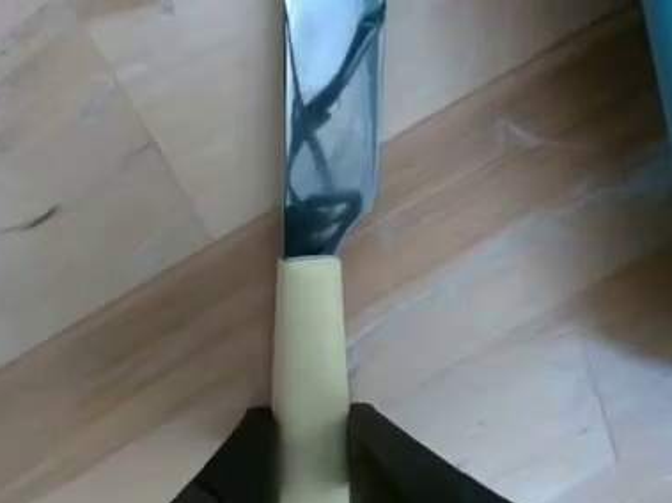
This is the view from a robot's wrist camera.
Operator: to reach the knife the gripper should move how much each direction in its frame
Use centimetres. Roughly is fine. Answer in JSON. Use signs: + is left and down and forward.
Robot: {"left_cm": 0, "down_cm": -7, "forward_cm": -1}
